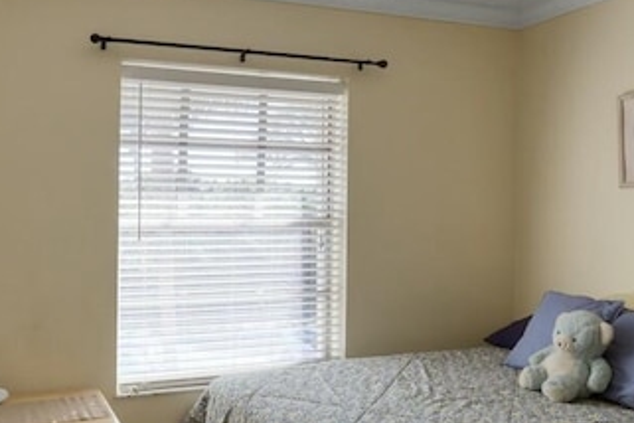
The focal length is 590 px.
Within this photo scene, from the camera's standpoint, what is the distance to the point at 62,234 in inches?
105

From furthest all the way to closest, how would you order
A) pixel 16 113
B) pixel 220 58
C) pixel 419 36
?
pixel 419 36
pixel 220 58
pixel 16 113

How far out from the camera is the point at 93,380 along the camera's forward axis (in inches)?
107

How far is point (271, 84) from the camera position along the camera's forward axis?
317cm

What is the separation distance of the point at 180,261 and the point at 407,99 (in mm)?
1655

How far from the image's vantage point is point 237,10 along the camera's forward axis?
309 cm

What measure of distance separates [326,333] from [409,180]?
3.33 ft

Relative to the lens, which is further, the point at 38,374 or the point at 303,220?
the point at 303,220

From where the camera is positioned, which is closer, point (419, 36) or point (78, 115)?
point (78, 115)

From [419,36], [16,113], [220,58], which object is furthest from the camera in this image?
[419,36]

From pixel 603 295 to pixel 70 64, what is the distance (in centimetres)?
304

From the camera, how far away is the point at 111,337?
2773 millimetres

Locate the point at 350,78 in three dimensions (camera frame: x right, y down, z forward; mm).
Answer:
(168, -757, 3422)

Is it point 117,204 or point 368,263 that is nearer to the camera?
point 117,204

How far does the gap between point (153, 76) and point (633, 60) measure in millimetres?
2468

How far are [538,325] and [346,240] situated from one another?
3.33ft

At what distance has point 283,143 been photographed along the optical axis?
3.25 meters

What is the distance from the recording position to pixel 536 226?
12.8 ft

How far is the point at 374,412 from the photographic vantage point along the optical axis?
2.33 meters

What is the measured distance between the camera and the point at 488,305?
154 inches

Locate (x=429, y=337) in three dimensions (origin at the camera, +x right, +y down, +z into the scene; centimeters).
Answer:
(64, 74, 371)

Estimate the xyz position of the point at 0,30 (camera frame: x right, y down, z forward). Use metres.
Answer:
(-1.46, -0.84, 2.51)

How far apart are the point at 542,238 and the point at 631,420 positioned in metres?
1.61
